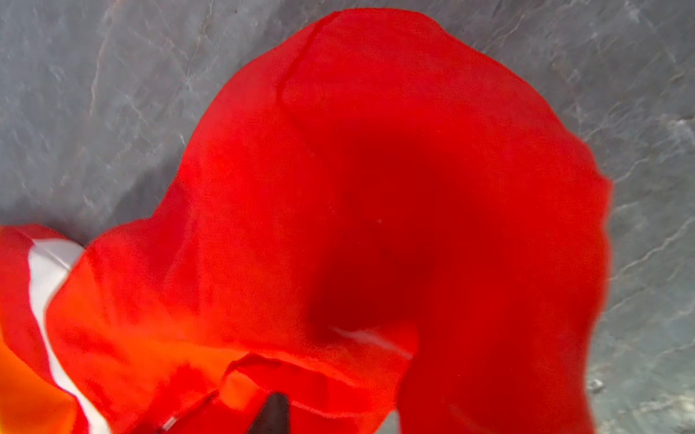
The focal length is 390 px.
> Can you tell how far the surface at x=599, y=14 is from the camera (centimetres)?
13.0 centimetres
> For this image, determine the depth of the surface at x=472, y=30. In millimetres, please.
148 millimetres
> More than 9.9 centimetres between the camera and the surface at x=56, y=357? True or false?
True
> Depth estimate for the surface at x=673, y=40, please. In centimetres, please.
12.3 centimetres
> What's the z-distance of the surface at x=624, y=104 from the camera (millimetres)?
131 millimetres
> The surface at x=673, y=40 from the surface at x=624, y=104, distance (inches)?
0.9 inches
